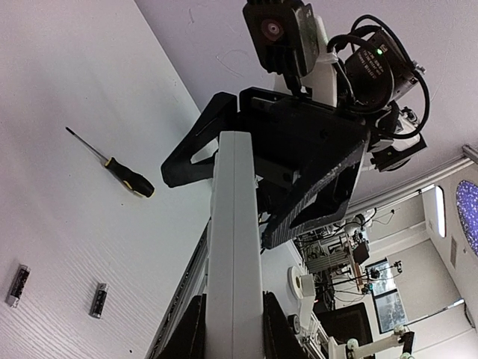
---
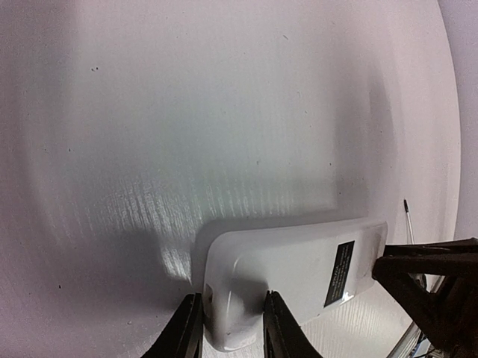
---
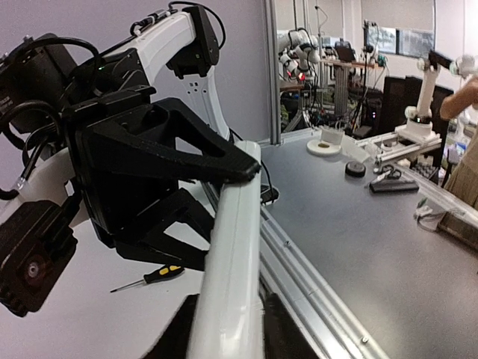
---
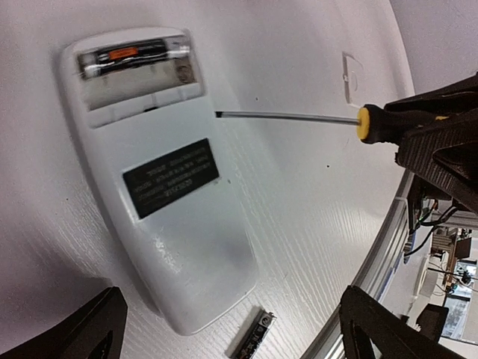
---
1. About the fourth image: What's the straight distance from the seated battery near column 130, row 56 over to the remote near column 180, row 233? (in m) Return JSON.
{"answer_m": 0.069}
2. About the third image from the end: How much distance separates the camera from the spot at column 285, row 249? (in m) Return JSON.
{"answer_m": 0.096}
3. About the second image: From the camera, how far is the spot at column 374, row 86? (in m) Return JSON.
{"answer_m": 0.162}
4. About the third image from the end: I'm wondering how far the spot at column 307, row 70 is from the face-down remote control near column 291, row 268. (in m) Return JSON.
{"answer_m": 0.098}
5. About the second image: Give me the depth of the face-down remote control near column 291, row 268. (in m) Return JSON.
{"answer_m": 0.099}
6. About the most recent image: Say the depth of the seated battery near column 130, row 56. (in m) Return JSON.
{"answer_m": 0.081}
